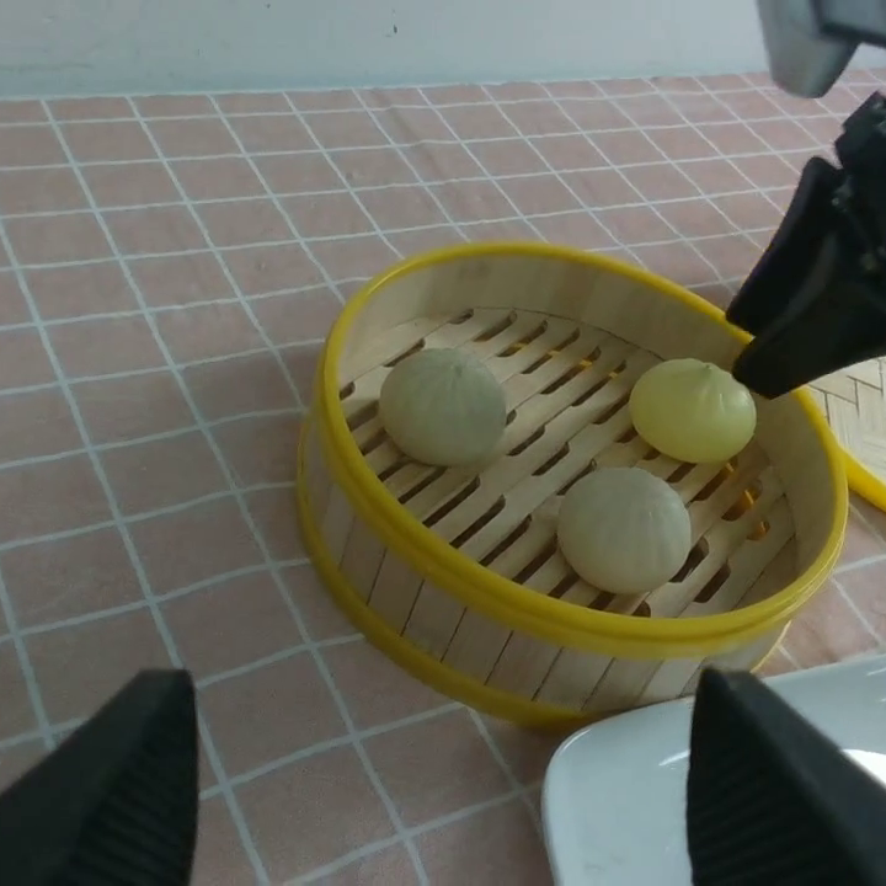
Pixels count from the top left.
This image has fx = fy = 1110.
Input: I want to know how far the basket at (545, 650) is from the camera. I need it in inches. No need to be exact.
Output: 15 inches.
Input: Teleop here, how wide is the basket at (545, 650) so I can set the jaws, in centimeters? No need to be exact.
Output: 20 centimeters.
